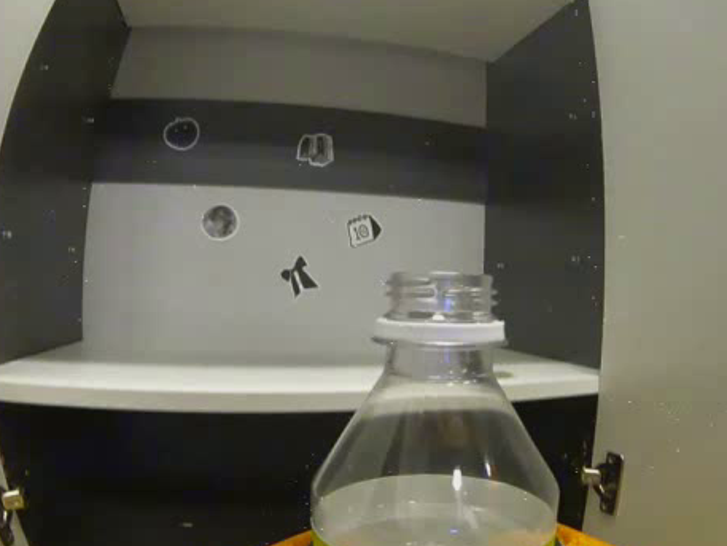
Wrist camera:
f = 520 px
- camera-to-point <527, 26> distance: 51.4 cm
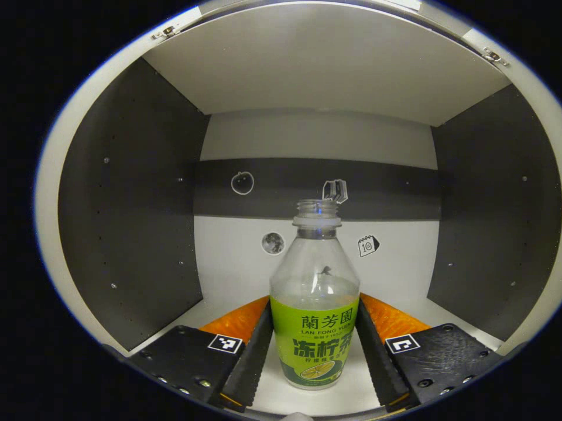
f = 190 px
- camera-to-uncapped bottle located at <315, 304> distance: 9.2 cm
